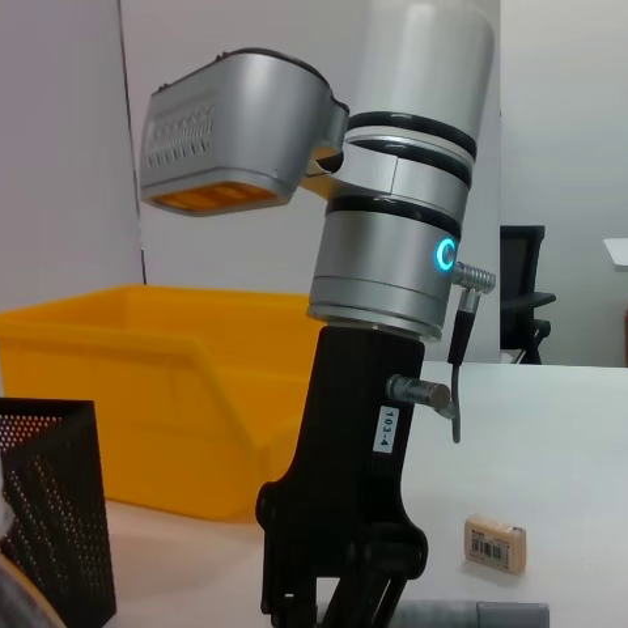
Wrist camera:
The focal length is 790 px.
**Would a 3 inches slot accommodate the eraser seen at x=495, y=543 widthwise?**
Yes

**The yellow trash can seen at x=192, y=376 is how far from the eraser seen at x=495, y=543?**
7.6 inches

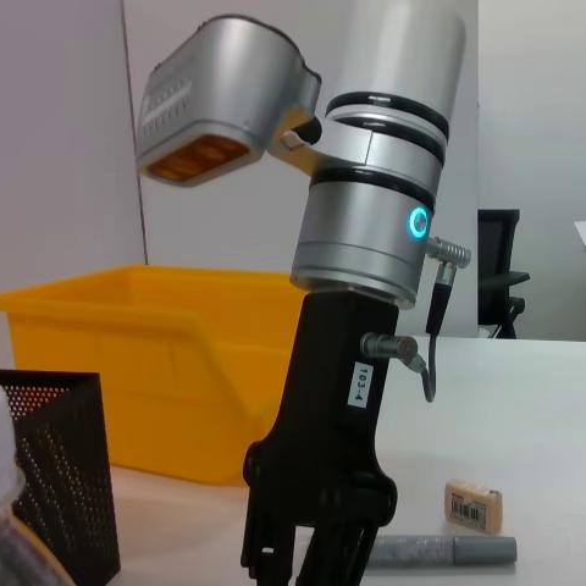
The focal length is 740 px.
**The eraser seen at x=473, y=506 is how far from the yellow trash can seen at x=188, y=347?**
7.7 inches

